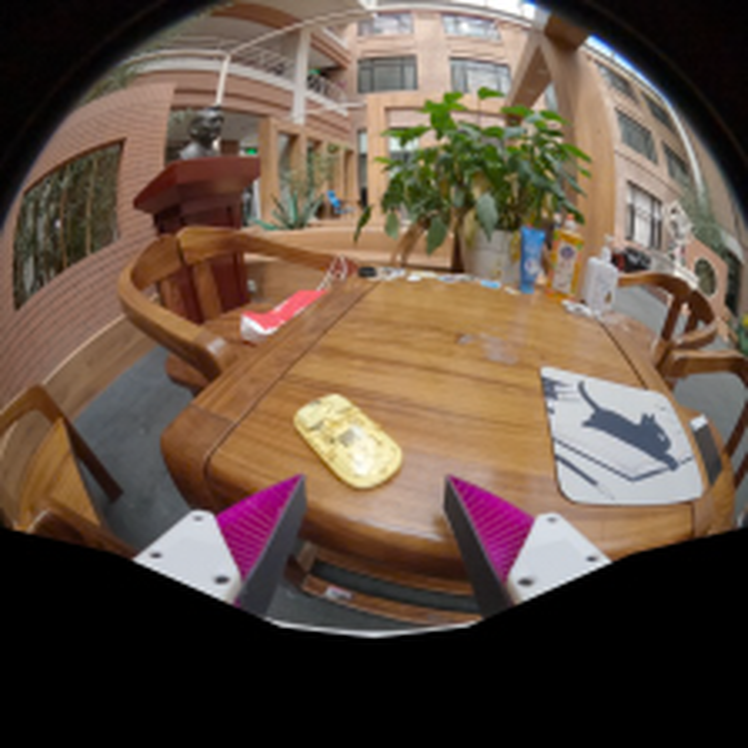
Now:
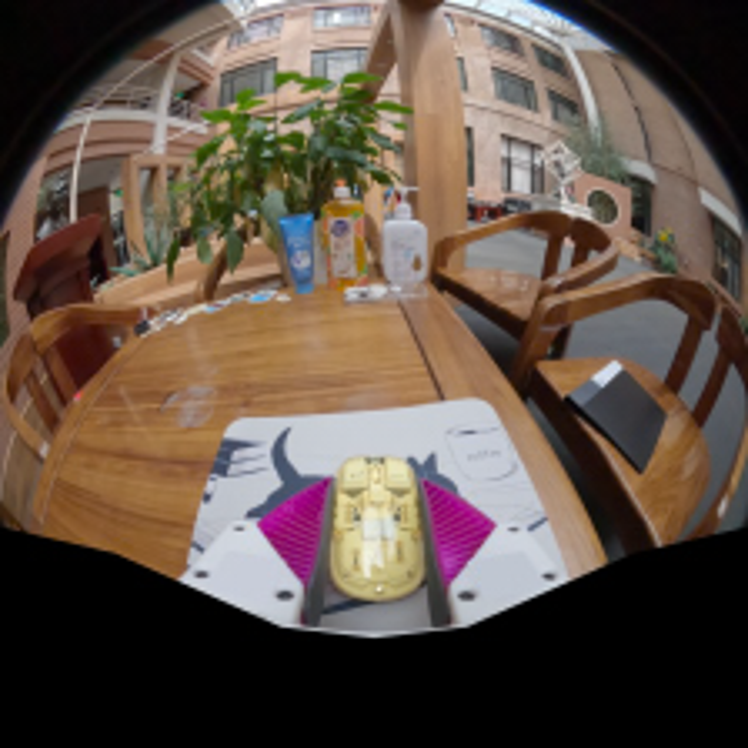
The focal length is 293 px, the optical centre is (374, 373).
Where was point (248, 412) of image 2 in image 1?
[549, 363]
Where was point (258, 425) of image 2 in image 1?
[561, 374]
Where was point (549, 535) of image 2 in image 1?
[695, 464]
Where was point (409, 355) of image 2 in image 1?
[622, 360]
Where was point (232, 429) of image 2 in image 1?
[544, 371]
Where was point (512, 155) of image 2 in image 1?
[636, 204]
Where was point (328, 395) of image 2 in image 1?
[592, 369]
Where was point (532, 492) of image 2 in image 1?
[688, 443]
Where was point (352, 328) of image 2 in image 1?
[582, 331]
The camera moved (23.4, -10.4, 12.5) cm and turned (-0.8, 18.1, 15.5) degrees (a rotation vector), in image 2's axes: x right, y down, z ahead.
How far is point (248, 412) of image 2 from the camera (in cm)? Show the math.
In image 1: (549, 363)
Lens distortion: too large to triangulate
Depth by eye ~ 28.1 cm
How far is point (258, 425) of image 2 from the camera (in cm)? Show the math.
In image 1: (561, 374)
Lens distortion: too large to triangulate
Depth by eye ~ 26.2 cm
